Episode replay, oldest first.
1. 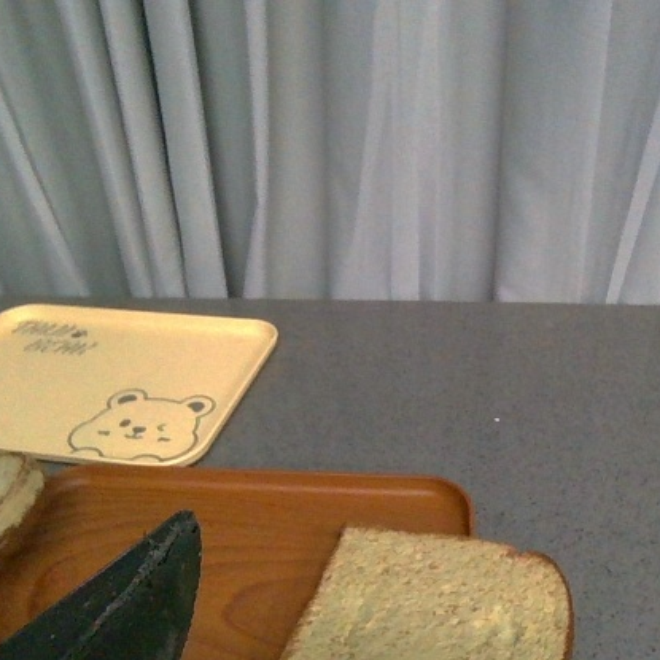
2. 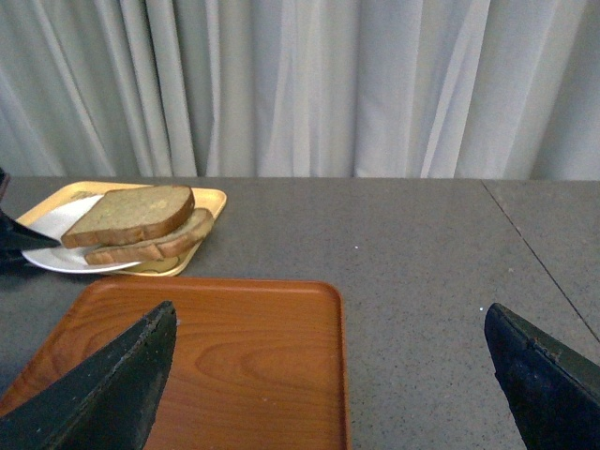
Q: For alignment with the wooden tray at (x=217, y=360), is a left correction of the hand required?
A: yes
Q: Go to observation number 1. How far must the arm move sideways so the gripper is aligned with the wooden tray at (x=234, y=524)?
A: left by 5.0in
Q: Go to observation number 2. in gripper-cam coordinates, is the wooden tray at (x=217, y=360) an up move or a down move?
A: down
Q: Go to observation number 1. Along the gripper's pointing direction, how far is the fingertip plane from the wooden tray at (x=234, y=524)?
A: 9.6in
